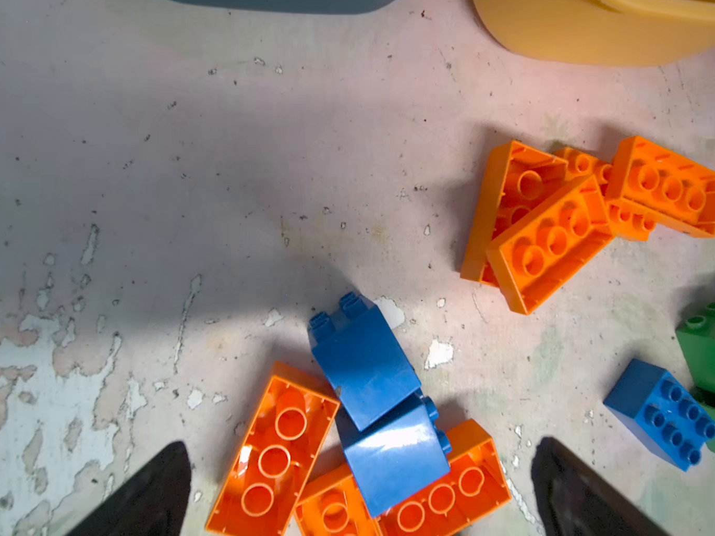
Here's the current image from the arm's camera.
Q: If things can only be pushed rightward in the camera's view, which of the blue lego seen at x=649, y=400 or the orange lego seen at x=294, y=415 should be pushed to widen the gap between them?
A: the blue lego
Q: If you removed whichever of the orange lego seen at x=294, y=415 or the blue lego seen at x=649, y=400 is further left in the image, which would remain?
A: the blue lego
